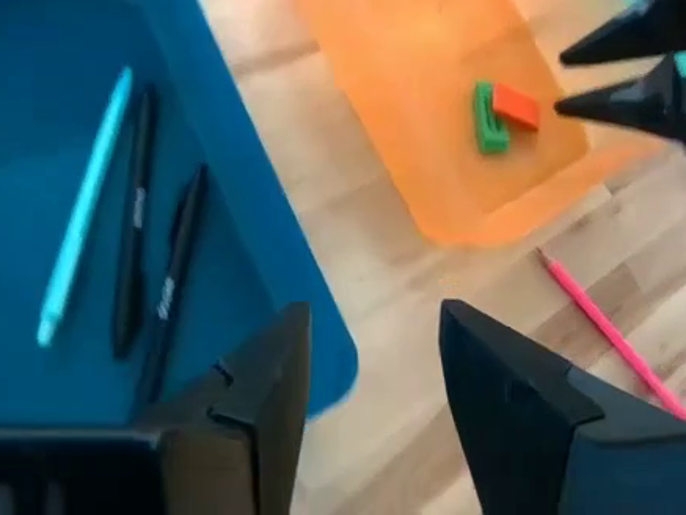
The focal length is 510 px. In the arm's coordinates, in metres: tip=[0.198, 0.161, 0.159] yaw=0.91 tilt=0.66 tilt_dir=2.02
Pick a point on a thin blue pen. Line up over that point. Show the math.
Thin blue pen: pixel (68, 262)
Where the gripper would land: (250, 345)
Offset right in the image ≈ -0.091 m
Offset up in the image ≈ 0.038 m
Image right, in the arm's axes = (cos(yaw), sin(yaw)) = (cos(0.91), sin(0.91)) = (0.614, 0.790)
Image up, in the arm's axes = (-sin(yaw), cos(yaw)) = (-0.790, 0.614)
Move = offset right × image right + offset up × image up = -0.091 × (0.614, 0.790) + 0.038 × (-0.790, 0.614) = (-0.086, -0.049) m
Goal = tip + move = (0.198, 0.161) + (-0.086, -0.049) = (0.112, 0.112) m
Distance to move = √((-0.086)² + (-0.049)²) = 0.099 m
Lined up already (within 0.02 m)? 0.099 ≥ 0.02, so no
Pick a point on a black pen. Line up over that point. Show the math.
Black pen: pixel (131, 300)
Where the gripper would land: (250, 345)
Offset right in the image ≈ -0.062 m
Offset up in the image ≈ 0.021 m
Image right, in the arm's axes = (cos(yaw), sin(yaw)) = (cos(0.91), sin(0.91)) = (0.614, 0.790)
Image up, in the arm's axes = (-sin(yaw), cos(yaw)) = (-0.790, 0.614)
Move = offset right × image right + offset up × image up = -0.062 × (0.614, 0.790) + 0.021 × (-0.790, 0.614) = (-0.055, -0.036) m
Goal = tip + move = (0.198, 0.161) + (-0.055, -0.036) = (0.143, 0.125) m
Distance to move = √((-0.055)² + (-0.036)²) = 0.066 m
Lined up already (within 0.02 m)? 0.066 ≥ 0.02, so no
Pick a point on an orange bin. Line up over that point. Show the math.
Orange bin: pixel (419, 29)
Where the gripper would land: (250, 345)
Offset right in the image ≈ 0.108 m
Offset up in the image ≈ 0.215 m
Image right, in the arm's axes = (cos(yaw), sin(yaw)) = (cos(0.91), sin(0.91)) = (0.614, 0.790)
Image up, in the arm's axes = (-sin(yaw), cos(yaw)) = (-0.790, 0.614)
Move = offset right × image right + offset up × image up = 0.108 × (0.614, 0.790) + 0.215 × (-0.790, 0.614) = (-0.104, 0.217) m
Goal = tip + move = (0.198, 0.161) + (-0.104, 0.217) = (0.094, 0.378) m
Distance to move = √((-0.104)² + 0.217²) = 0.241 m
Lined up already (within 0.02 m)? 0.241 ≥ 0.02, so no
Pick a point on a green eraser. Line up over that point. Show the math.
Green eraser: pixel (488, 124)
Where the gripper would land: (250, 345)
Offset right in the image ≈ 0.156 m
Offset up in the image ≈ 0.148 m
Image right, in the arm's axes = (cos(yaw), sin(yaw)) = (cos(0.91), sin(0.91)) = (0.614, 0.790)
Image up, in the arm's axes = (-sin(yaw), cos(yaw)) = (-0.790, 0.614)
Move = offset right × image right + offset up × image up = 0.156 × (0.614, 0.790) + 0.148 × (-0.790, 0.614) = (-0.021, 0.214) m
Goal = tip + move = (0.198, 0.161) + (-0.021, 0.214) = (0.177, 0.375) m
Distance to move = √((-0.021)² + 0.214²) = 0.215 m
Lined up already (within 0.02 m)? 0.215 ≥ 0.02, so no
